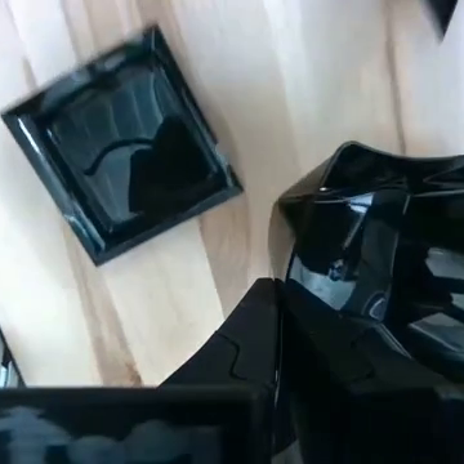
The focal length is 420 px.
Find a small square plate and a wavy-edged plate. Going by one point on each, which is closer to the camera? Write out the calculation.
Small square plate: pixel (125, 146), depth ≈ 15.3 cm
Wavy-edged plate: pixel (416, 245), depth ≈ 11.9 cm
Compare the depths: 11.9 < 15.3
Answer: wavy-edged plate
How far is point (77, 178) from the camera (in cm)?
15.5
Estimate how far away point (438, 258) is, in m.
0.118
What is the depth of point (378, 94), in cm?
14.9
